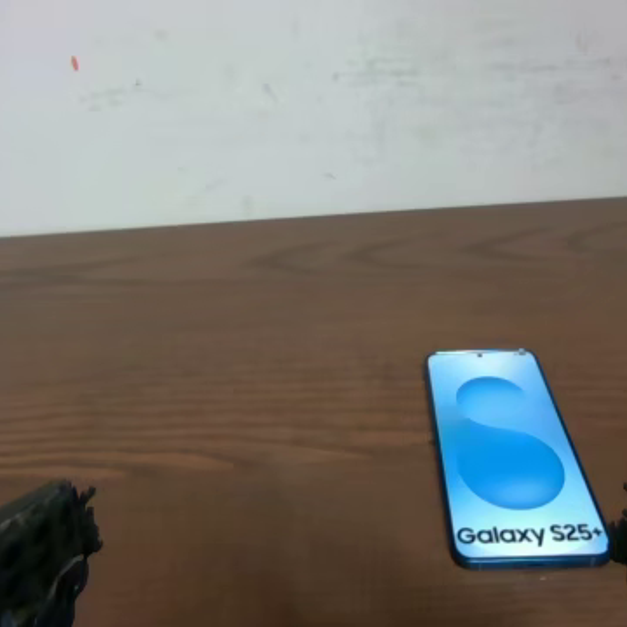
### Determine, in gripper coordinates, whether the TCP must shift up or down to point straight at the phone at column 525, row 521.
Down.

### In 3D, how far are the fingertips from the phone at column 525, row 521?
About 20.7 centimeters.

